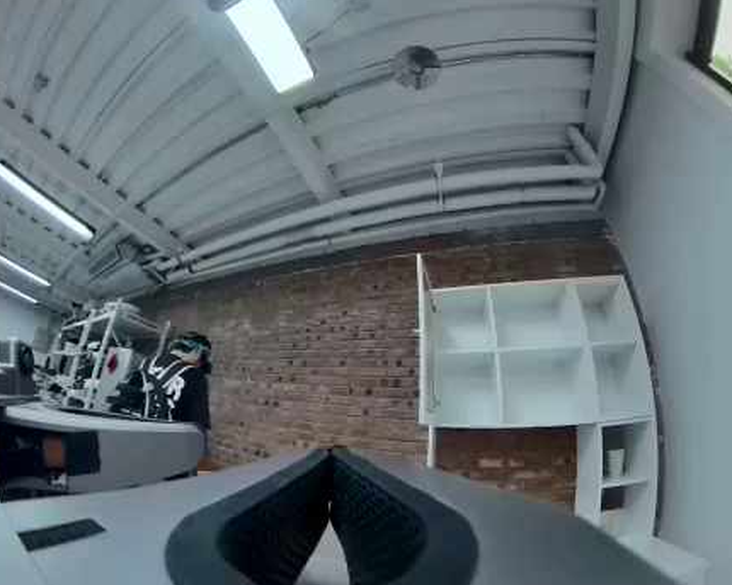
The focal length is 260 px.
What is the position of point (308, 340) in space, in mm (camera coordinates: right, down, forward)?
(-393, 336, 1726)

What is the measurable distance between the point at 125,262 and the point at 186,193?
144.4cm

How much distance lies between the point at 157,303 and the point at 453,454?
11.582 feet

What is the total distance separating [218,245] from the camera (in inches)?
76.98

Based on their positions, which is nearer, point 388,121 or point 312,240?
point 388,121

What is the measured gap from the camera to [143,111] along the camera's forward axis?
1230 millimetres

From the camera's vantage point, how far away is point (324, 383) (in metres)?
1.538

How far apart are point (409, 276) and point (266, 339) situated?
3.798 feet

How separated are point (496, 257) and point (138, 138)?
9.041 feet

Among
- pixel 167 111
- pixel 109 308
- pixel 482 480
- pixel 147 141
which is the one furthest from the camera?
pixel 109 308

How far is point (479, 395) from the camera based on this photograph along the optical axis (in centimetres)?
119.5

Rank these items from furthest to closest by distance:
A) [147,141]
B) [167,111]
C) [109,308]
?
[109,308] → [147,141] → [167,111]

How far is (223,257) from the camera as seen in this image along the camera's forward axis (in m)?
2.111

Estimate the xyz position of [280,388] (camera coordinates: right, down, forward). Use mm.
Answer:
(-579, 655, 1608)

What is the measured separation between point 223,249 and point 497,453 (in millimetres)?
2556

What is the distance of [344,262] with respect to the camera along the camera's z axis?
1.989m

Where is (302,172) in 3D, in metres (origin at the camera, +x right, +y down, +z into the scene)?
(-0.404, -0.798, 1.594)

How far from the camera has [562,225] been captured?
63.83 inches

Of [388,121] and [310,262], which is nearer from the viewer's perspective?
[388,121]

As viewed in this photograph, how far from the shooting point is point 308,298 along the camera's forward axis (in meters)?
1.918

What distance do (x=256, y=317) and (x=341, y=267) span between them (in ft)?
2.672

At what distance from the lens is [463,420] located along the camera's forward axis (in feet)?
3.794
